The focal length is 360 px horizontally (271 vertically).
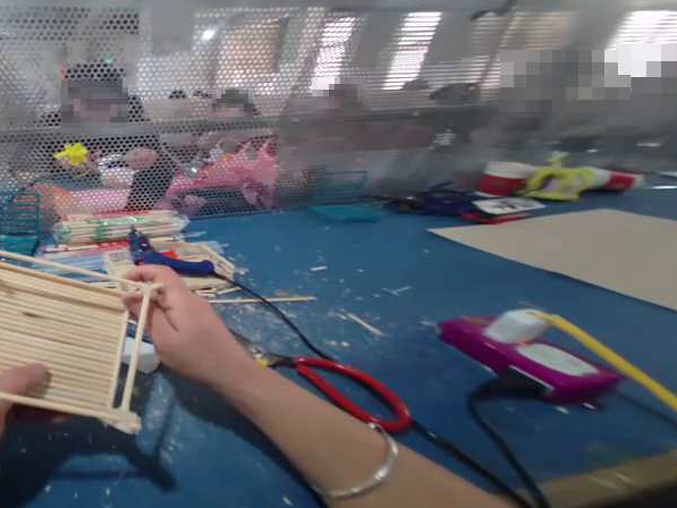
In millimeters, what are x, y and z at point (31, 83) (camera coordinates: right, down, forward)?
(-4117, -3699, 4269)

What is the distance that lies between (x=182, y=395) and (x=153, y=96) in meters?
3.91

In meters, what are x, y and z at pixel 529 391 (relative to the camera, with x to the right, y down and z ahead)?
(0.132, 0.149, 0.485)

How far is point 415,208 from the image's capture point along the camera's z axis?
39.58 inches

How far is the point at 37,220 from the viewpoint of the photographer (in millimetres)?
503

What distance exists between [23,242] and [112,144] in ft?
1.98

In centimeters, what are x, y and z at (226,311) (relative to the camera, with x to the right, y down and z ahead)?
(-11.0, 9.9, 48.2)

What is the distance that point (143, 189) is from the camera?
2.292 feet

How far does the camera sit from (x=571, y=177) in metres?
1.21

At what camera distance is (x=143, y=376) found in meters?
0.34

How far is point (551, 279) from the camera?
77.3 cm

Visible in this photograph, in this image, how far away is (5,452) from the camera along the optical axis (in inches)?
8.66

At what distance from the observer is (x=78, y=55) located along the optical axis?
388.1 cm

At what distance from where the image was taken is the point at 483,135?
191.0cm

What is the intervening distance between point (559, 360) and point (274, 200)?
518mm

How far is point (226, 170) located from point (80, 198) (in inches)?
14.04
